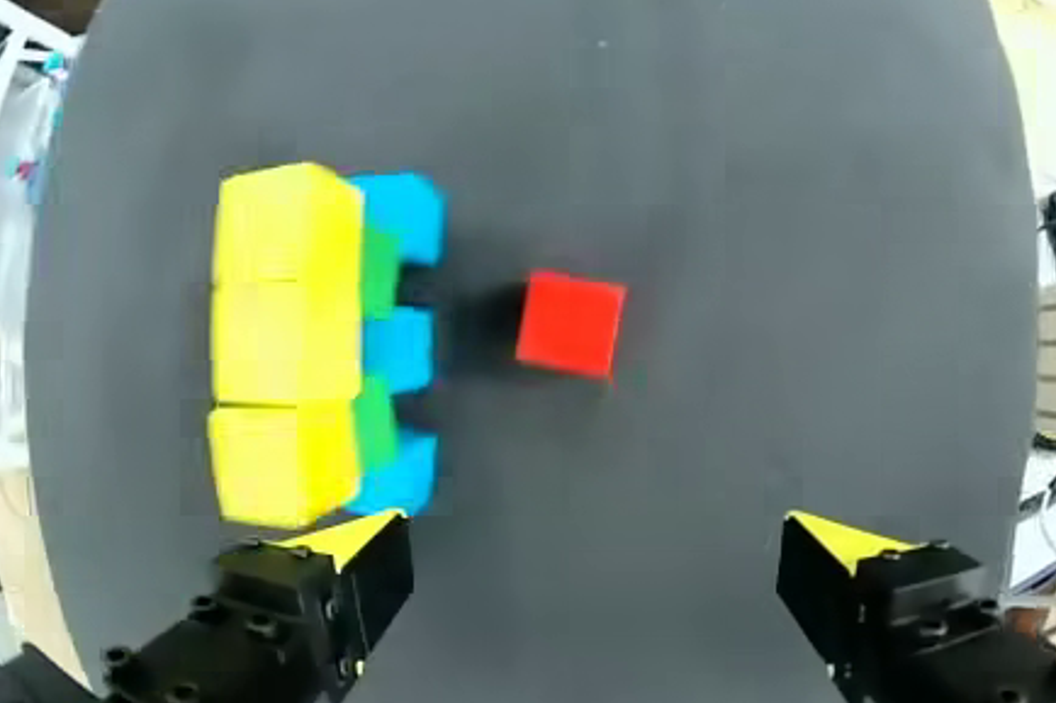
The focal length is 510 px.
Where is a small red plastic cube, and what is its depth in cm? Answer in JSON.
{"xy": [573, 315], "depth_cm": 16.5}
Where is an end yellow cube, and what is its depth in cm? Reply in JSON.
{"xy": [290, 222], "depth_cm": 10.8}
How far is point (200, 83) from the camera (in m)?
0.205
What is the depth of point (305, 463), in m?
0.109
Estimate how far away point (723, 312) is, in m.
0.192
